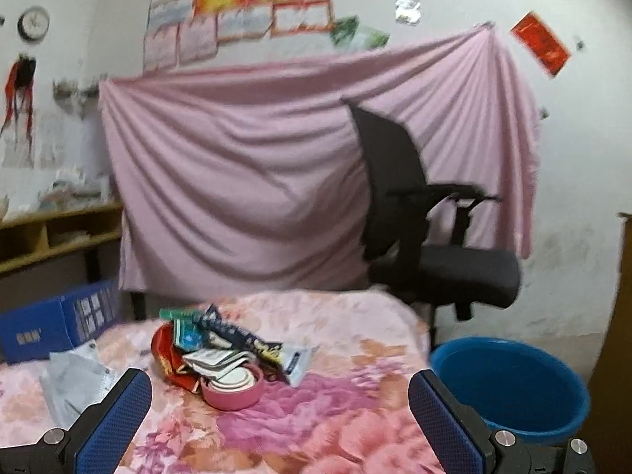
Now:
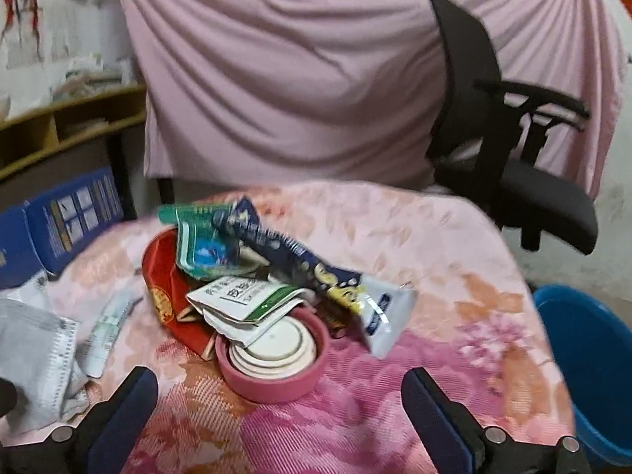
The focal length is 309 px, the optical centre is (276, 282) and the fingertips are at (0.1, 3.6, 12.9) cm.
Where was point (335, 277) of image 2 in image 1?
[267, 346]
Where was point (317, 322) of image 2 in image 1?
[256, 368]
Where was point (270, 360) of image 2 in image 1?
[230, 385]
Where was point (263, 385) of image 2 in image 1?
[227, 395]
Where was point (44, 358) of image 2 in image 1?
[96, 391]
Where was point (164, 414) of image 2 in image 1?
[170, 422]
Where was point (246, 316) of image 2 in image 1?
[216, 363]
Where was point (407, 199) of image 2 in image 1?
[327, 298]
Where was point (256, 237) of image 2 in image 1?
[220, 327]
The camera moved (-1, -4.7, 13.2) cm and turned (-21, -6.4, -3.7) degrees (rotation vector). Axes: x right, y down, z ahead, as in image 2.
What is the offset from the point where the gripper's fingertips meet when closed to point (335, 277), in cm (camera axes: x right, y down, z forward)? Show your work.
Same point in image 1: (267, 346)
Lens distortion: small
With the camera's turn undone = (267, 346) rotated by (21, 6.4, 3.7) degrees = (301, 232)
Shift in y = 232 - 277 = -45 px
Pixels from centre = 232 - 282 = -50 px
Depth = (focal length * move down - pixels from centre * move ahead) / shift = (309 * (-4.7) - (-50) * 13.2) / (-45) = (-1452.3 - (-660)) / (-45) = -792.3 / (-45) = 17.6 cm
Right of the camera = (x - centre x) * depth / focal length = (335 - 276) * 17.6 / 309 = 3.4 cm
Down from the camera = (y - centre y) * depth / focal length = (277 - 282) * 17.6 / 309 = -0.3 cm
Offset = (right, down, depth) - fingertips = (3.4, -0.3, 17.6) - (0.1, 3.6, 12.9) = (3.3, -3.9, 4.7) cm
If I closed now, would that point be between the fingertips? no
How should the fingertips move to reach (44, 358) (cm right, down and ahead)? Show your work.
Same point in image 1: (96, 391)
Lens distortion: too large to triangulate
Depth by eye ~ 13.1 cm
Right of the camera ~ -12.8 cm
Down from the camera ~ 4.2 cm
Offset = (right, down, depth) - fingertips = (-12.8, 4.2, 13.1) - (0.1, 3.6, 12.9) = (-12.9, 0.6, 0.2) cm
If I closed now, would that point be between the fingertips? no
